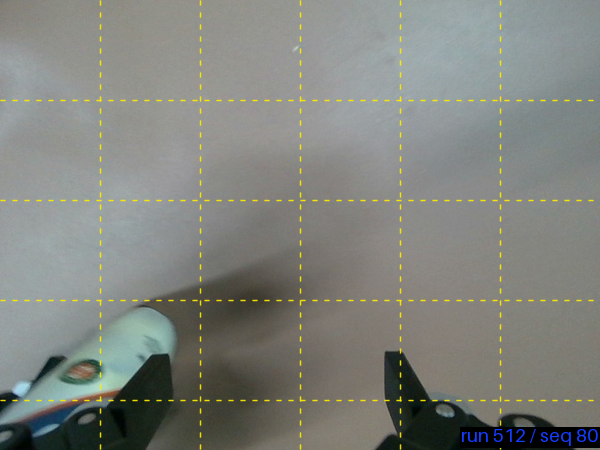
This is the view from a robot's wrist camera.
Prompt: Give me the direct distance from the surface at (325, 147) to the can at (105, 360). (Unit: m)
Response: 0.264

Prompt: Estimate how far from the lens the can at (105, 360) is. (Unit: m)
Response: 0.299

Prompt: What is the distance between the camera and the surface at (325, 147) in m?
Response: 0.338

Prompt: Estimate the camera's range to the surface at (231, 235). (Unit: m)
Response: 0.367

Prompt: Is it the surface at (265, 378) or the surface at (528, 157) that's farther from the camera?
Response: surface at (265, 378)

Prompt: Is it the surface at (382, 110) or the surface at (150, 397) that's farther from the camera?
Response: surface at (382, 110)

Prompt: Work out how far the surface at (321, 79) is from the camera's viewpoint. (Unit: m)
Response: 0.324

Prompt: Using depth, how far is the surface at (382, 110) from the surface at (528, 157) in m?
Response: 0.140

